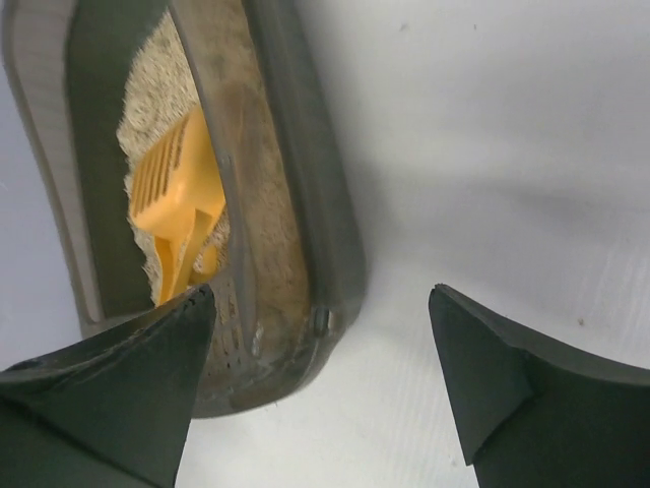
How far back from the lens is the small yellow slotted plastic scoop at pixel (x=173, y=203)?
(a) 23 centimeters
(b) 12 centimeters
a
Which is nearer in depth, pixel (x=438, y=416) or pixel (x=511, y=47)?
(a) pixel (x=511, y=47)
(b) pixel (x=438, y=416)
a
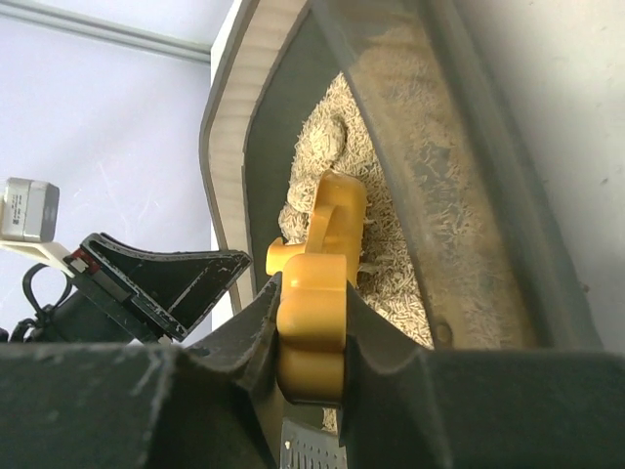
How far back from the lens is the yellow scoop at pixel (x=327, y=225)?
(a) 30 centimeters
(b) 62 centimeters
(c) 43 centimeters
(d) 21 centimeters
d
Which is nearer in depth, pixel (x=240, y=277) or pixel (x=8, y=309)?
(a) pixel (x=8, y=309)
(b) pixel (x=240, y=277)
b
